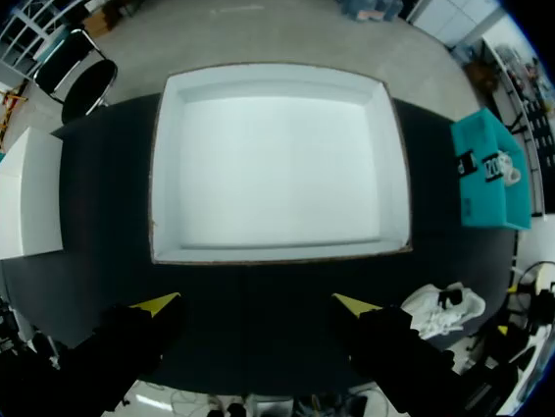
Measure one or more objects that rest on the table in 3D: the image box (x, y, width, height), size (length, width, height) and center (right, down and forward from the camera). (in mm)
- large white open box: [150, 64, 260, 200]; [386, 309, 86]; [14, -81, 313] mm

